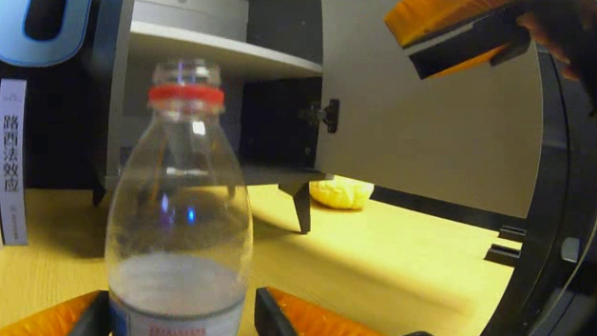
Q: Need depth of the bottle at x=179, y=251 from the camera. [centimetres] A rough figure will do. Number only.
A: 10
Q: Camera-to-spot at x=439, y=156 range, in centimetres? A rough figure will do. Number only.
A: 37
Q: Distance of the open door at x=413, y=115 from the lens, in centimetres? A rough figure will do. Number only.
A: 40
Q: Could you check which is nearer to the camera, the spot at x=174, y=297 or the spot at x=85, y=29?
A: spot at x=174, y=297
